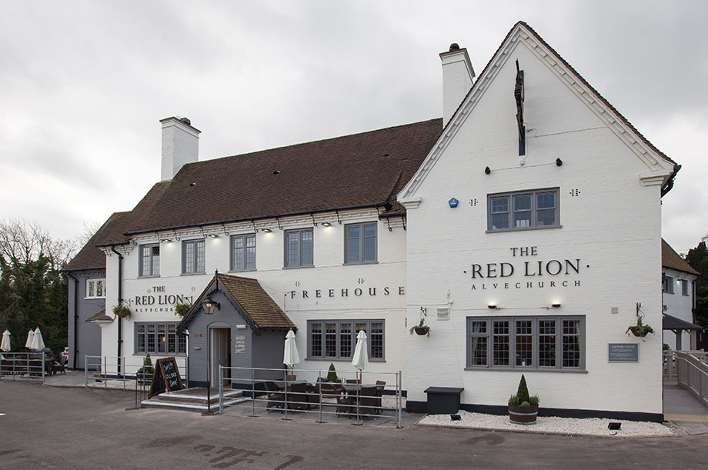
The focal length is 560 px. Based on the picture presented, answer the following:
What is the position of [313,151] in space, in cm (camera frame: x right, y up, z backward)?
(-175, 359, -2402)

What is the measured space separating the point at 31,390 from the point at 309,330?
37.9 feet

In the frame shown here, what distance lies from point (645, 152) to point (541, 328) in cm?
516

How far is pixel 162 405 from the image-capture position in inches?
684

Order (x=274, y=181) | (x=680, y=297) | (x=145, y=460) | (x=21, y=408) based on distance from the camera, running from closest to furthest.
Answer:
(x=145, y=460)
(x=21, y=408)
(x=274, y=181)
(x=680, y=297)

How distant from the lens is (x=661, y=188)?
46.9 feet

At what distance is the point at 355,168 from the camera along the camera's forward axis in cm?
2141

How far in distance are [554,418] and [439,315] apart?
3926mm

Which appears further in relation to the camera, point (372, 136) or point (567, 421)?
point (372, 136)

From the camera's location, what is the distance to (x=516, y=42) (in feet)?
50.6

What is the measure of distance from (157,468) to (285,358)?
22.1 ft

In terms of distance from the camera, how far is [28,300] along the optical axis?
33.9m

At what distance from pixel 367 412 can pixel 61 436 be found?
7.75m

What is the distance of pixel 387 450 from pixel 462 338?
15.6 ft

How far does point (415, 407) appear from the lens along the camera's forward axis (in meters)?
15.6

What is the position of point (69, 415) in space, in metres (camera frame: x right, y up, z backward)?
(-8.46, -5.38, -16.53)

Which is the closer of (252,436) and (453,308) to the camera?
(252,436)

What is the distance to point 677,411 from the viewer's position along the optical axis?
14945 mm

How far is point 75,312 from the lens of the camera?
98.3 ft

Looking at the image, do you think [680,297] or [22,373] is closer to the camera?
[22,373]

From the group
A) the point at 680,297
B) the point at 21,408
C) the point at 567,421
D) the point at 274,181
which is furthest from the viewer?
the point at 680,297

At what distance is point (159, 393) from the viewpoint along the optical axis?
1845 centimetres

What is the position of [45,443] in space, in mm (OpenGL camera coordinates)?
(-7233, -4894, -13047)
